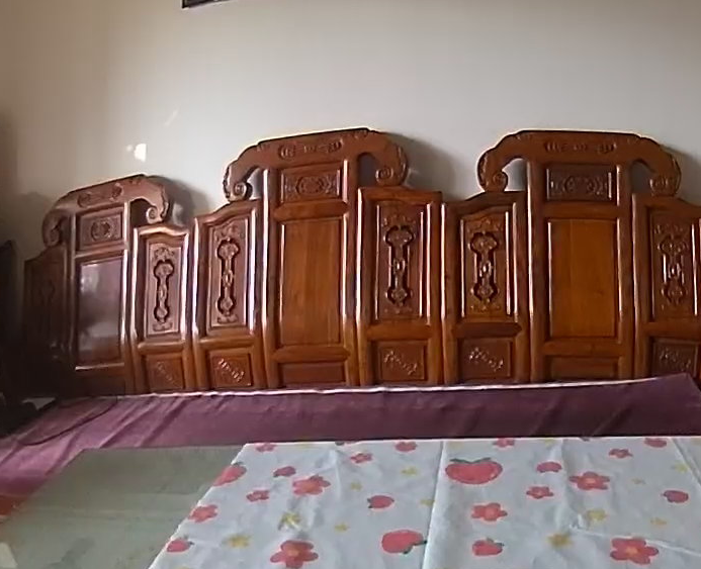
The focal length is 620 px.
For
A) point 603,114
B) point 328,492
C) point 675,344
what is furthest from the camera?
point 603,114

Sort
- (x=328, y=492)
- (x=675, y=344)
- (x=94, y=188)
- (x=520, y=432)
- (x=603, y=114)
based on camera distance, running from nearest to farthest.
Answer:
(x=328, y=492), (x=520, y=432), (x=675, y=344), (x=603, y=114), (x=94, y=188)

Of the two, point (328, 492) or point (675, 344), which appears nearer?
point (328, 492)

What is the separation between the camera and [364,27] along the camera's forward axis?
5.422ft

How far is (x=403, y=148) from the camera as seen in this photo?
5.468 ft

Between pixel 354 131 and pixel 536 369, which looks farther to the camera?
pixel 354 131

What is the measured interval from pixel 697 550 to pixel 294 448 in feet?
2.046

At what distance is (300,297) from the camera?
1680 mm

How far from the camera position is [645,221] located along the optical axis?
1460 mm

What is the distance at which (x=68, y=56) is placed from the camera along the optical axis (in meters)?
1.892

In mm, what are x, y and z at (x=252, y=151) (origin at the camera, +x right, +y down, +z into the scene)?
(-288, -383, 1731)

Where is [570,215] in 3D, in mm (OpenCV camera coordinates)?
(541, -190, 1515)

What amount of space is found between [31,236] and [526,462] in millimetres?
1869

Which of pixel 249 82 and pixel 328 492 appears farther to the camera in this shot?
pixel 249 82

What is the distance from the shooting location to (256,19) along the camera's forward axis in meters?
1.725

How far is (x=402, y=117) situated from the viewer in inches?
65.25

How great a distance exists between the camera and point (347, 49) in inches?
65.82

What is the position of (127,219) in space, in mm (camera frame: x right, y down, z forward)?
(-690, -230, 1840)

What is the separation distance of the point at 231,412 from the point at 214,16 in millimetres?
1162

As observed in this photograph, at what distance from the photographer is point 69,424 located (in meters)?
1.571

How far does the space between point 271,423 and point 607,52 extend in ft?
4.148

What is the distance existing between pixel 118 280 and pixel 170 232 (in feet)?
0.727

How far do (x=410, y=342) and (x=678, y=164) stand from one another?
0.842 m
